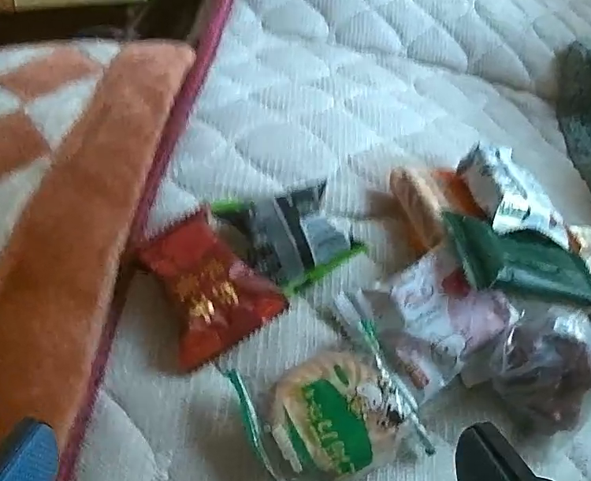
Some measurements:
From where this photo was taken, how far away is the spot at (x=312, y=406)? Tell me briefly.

179mm.

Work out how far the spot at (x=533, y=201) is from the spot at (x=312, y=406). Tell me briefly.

roughly 165mm

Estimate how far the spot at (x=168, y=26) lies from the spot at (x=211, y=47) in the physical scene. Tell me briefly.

About 235mm, straight-line.

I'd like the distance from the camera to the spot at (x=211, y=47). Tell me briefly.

Somewhere near 400mm.

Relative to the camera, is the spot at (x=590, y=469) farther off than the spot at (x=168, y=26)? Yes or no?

no

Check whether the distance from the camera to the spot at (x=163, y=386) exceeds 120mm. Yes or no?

yes

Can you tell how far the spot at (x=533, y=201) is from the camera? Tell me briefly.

Approximately 245mm.

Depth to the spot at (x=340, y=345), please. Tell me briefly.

That's 223mm.

